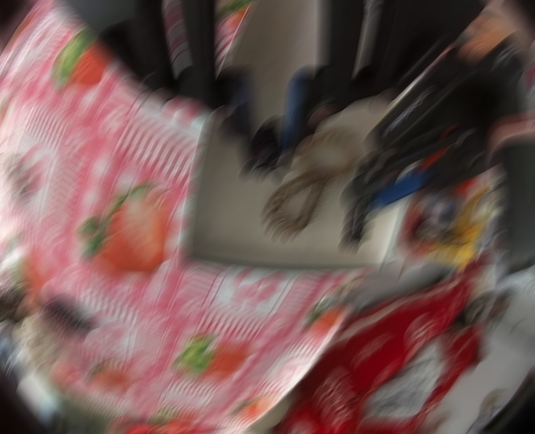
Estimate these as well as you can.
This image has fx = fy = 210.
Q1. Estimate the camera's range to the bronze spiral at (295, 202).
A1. 17.3 cm.

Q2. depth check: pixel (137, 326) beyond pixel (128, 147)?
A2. Yes.

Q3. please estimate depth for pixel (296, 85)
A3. 6.5 cm.

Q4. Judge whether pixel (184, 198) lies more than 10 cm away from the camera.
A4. Yes.

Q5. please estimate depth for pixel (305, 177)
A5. 15.5 cm.

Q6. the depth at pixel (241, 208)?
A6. 15.8 cm.

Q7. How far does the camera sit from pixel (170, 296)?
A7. 15.4 cm.

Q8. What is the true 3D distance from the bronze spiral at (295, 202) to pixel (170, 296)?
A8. 14.0 cm.

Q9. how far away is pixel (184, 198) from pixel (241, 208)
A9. 4.5 cm.

